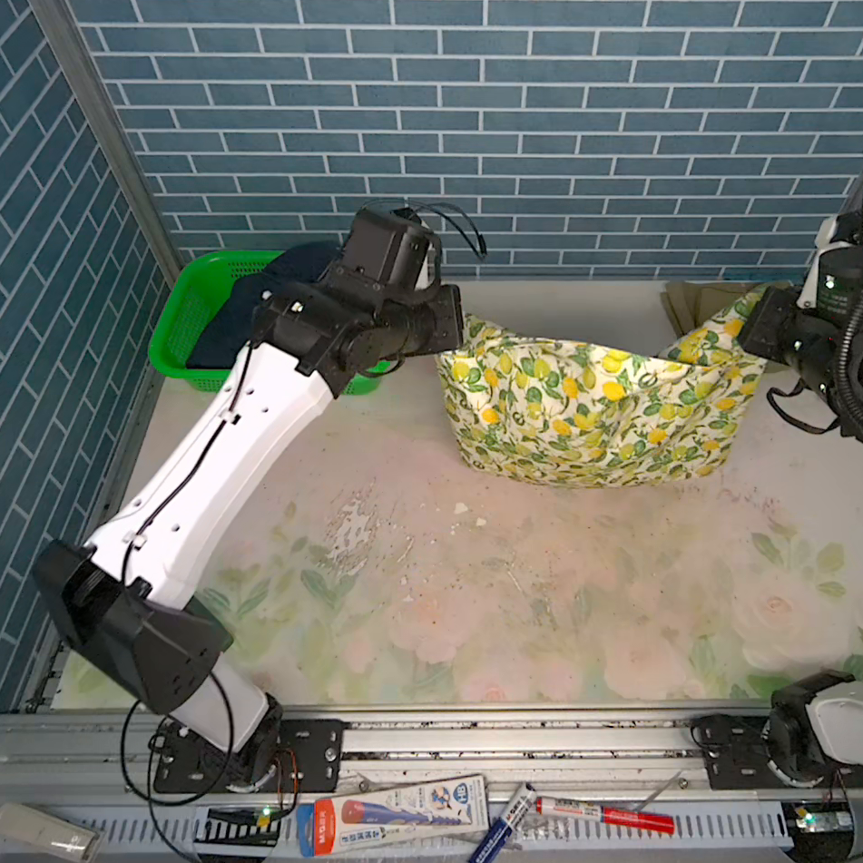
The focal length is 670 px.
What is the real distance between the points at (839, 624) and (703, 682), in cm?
20.6
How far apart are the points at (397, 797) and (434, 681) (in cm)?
12.6
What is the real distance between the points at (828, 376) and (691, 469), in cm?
41.0
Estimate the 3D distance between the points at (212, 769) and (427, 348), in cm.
49.0
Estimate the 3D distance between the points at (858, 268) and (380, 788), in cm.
70.9
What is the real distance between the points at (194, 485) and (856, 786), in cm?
77.4
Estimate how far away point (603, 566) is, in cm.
89.9
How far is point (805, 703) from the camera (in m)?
0.653
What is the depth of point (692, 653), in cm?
82.9
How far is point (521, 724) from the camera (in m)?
0.785
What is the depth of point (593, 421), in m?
0.688
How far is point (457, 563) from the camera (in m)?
0.901
